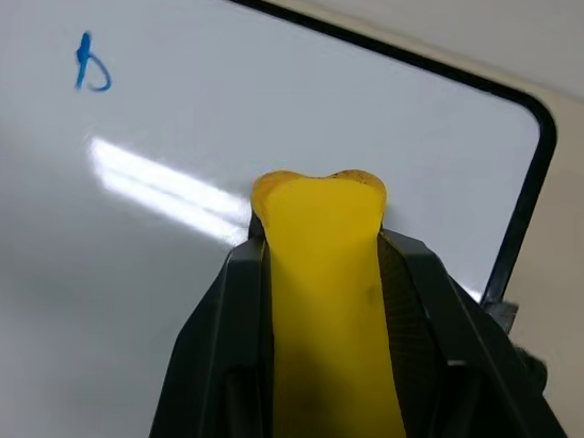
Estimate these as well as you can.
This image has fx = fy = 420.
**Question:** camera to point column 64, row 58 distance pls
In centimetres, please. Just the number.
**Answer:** 14.4

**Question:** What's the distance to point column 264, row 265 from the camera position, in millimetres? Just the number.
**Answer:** 86

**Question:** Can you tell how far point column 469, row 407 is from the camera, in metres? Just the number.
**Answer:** 0.064

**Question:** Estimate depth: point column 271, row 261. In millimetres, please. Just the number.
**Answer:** 94

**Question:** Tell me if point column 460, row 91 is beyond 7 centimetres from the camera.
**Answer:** yes

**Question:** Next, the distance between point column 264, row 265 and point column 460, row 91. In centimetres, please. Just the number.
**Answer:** 9.7

